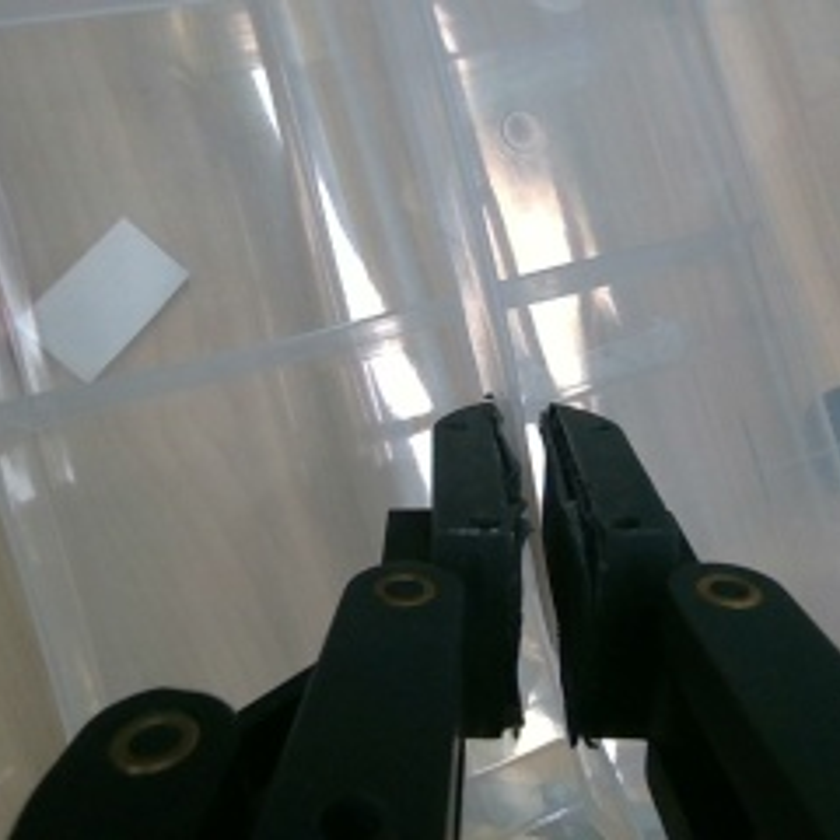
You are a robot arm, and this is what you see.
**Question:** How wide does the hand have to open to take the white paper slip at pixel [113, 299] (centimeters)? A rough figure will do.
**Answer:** ~3 cm

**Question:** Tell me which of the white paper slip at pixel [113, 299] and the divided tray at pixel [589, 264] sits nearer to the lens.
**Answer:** the white paper slip

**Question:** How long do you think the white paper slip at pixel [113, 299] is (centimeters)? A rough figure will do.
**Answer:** ~5 cm

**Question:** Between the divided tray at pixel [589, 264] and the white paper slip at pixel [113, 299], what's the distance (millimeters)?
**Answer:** ~180 mm

